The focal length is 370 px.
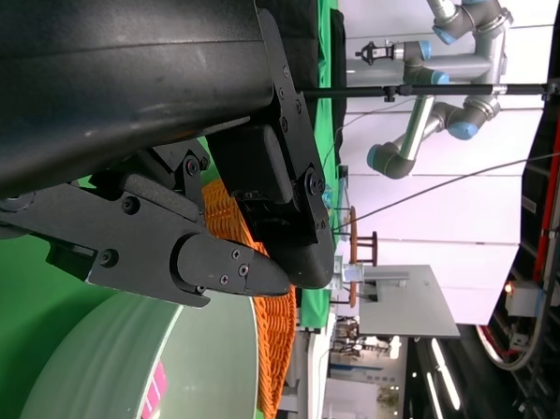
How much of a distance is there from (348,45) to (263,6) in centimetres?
128.1

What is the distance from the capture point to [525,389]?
175.63 inches

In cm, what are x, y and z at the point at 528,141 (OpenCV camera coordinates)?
(133.6, -36.5, 193.0)

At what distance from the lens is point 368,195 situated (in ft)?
7.516

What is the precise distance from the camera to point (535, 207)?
469.4 centimetres

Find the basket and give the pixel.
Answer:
(275,355)

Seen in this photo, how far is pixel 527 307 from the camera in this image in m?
4.370

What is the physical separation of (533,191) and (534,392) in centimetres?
248.3

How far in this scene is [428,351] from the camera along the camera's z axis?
6.026m

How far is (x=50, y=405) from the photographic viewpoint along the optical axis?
6.34 inches

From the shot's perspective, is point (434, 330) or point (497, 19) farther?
point (497, 19)

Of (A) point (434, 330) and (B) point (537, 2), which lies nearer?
(A) point (434, 330)

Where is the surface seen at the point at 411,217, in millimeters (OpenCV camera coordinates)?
(792, 48, 2193)

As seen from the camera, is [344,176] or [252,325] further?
[344,176]

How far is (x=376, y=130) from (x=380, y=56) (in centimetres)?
68.5

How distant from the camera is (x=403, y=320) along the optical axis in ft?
4.621

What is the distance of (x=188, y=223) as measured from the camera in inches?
3.98

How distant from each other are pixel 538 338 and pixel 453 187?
3314mm
